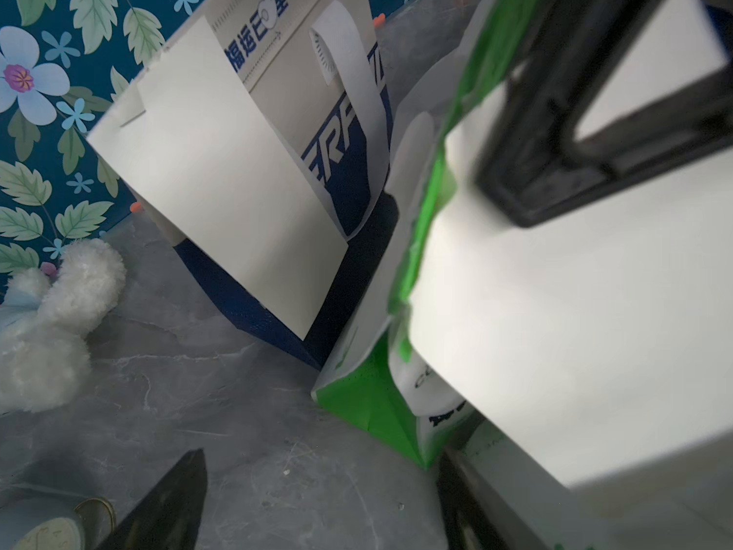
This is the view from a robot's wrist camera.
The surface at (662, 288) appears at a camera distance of three inches.
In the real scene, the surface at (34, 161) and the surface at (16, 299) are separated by six inches, point to point.
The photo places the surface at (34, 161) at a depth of fourteen inches.
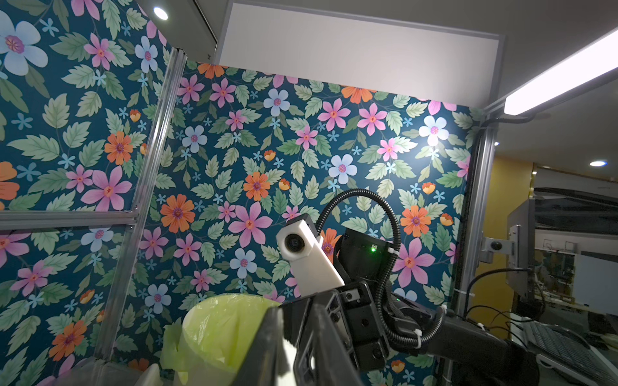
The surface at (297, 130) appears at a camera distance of twenty-eight inches.
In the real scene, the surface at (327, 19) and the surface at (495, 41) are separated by twenty-two inches, point to point.
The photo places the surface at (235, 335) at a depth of twenty inches.
